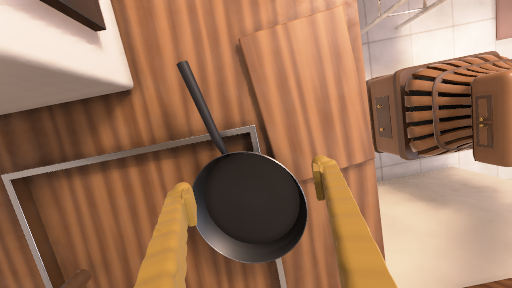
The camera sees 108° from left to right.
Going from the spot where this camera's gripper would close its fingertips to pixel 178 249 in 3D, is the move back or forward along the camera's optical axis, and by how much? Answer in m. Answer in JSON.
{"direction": "back", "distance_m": 0.112}

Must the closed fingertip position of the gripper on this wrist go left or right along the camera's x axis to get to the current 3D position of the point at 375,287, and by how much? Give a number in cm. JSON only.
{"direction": "right", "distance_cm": 4.3}

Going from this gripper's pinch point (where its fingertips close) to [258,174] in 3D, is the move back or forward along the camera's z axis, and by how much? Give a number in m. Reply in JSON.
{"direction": "forward", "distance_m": 0.207}

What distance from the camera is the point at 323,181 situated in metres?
0.173

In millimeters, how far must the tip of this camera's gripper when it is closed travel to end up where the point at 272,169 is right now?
203

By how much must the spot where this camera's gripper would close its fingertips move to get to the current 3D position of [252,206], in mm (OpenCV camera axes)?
(-6, 101, 224)

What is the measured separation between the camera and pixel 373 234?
505 mm

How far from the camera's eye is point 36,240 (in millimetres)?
451

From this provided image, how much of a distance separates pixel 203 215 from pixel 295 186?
9.22 inches

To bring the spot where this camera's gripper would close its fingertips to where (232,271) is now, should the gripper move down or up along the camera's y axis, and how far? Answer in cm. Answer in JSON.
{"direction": "down", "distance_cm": 29.2}

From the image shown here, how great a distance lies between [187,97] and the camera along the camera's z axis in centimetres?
44.1

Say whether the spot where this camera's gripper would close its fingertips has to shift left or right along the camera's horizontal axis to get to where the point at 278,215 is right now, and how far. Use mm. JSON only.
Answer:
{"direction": "right", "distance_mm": 56}

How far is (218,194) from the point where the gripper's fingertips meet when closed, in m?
0.262

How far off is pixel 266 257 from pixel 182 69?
1.418ft

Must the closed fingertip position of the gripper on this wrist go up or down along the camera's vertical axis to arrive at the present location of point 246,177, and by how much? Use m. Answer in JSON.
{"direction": "down", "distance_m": 0.029}

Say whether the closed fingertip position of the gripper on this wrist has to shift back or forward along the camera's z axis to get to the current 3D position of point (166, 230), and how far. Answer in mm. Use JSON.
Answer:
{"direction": "back", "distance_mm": 97}

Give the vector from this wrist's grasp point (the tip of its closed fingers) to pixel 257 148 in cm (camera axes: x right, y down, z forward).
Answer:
(0.6, -3.9, 20.4)

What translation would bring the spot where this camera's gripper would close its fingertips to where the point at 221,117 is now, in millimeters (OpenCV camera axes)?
(-79, -112, 221)

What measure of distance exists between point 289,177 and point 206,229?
9.28 inches

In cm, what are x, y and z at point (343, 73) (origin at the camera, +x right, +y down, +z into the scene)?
(19.9, -16.1, 43.1)
